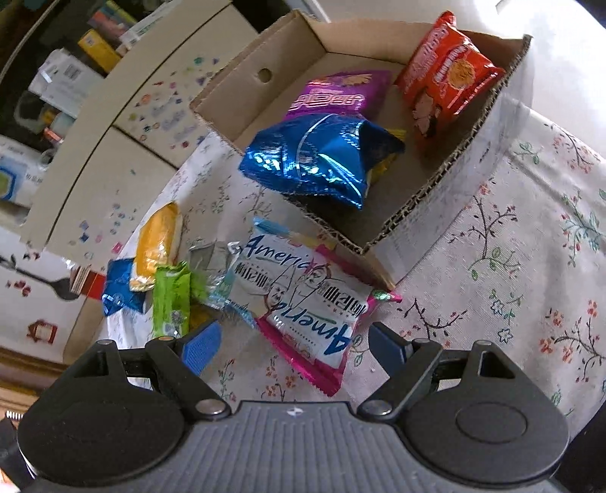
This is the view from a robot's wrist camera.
Depth comparison of point (269, 191) and point (92, 319): the farther is point (92, 319).
Taking depth into account, point (96, 238) and point (319, 33) are 19.4 inches apart.
From the viewpoint of this photo, point (319, 33) is 10.9 inches away.
The estimated depth of point (394, 41) from the camera is 8.0 inches.
Relative to the camera, point (144, 151) sits at a depth of 15.3 inches.
